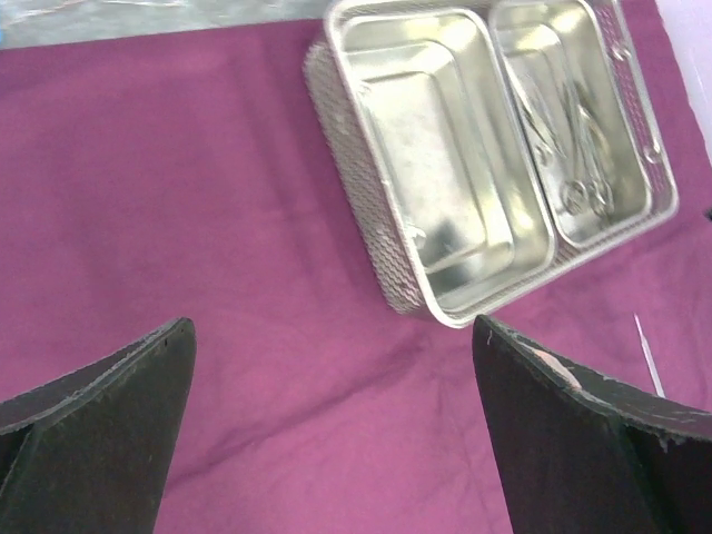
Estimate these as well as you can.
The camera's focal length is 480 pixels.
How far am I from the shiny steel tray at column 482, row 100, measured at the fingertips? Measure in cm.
36.9
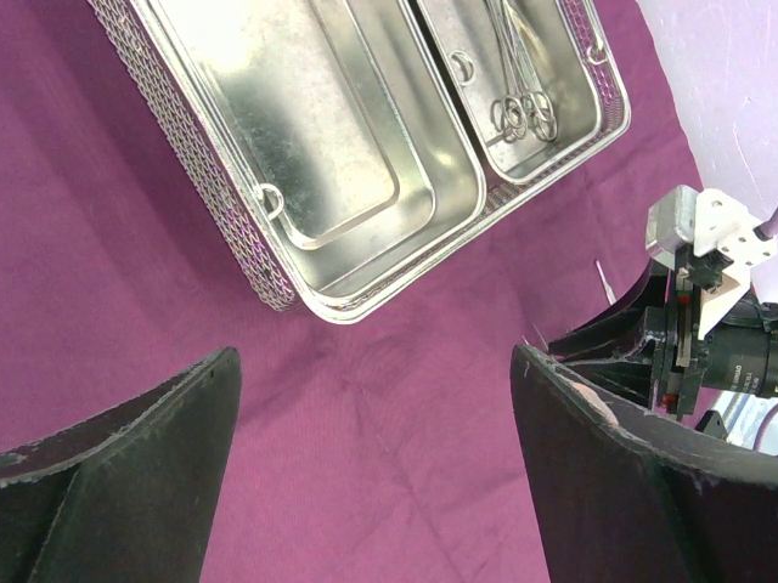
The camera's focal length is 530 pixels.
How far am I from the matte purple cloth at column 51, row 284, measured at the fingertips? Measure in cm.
18.6
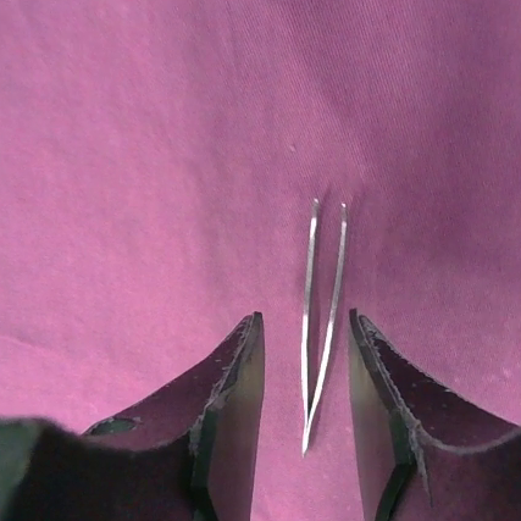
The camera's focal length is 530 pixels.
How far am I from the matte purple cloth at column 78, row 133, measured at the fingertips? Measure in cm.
8.9
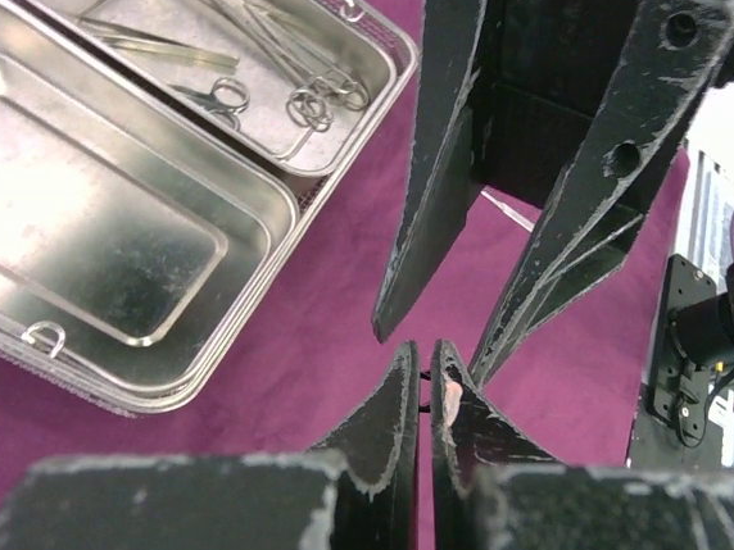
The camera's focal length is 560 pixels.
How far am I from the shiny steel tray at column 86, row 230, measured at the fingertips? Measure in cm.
28.6
